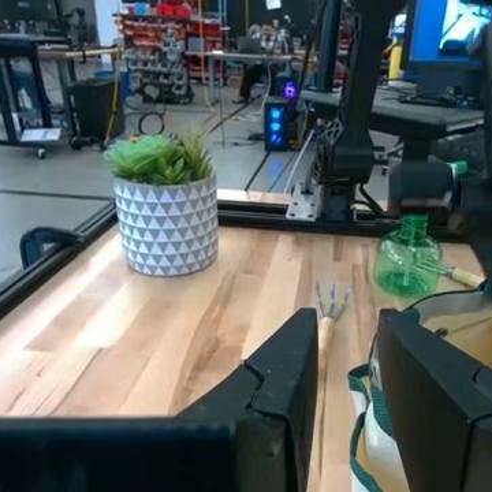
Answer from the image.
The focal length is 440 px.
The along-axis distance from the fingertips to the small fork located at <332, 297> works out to 40.7cm.
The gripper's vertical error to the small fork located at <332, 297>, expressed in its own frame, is 19.0cm down.
